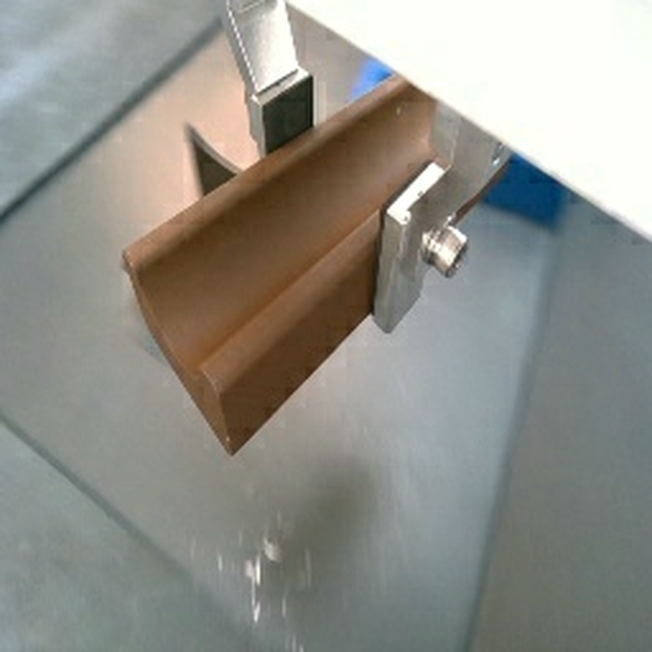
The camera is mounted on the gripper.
Q1. Does pixel (x=123, y=161) appear deeper in the image than pixel (x=508, y=505)?
A1. yes

Q2. Depth of pixel (x=291, y=454) from the viewer (mm)?
A2. 300 mm

Q3. Find the depth of pixel (x=431, y=449). Measure in mm.
A3. 303 mm

Q4. Depth of pixel (x=495, y=375) from the viewer (mm)?
A4. 333 mm

Q5. Say the depth of pixel (x=541, y=454). Measure in mm.
A5. 277 mm

Q6. What's the range from the camera to pixel (x=36, y=128) (mm)?
A6. 418 mm

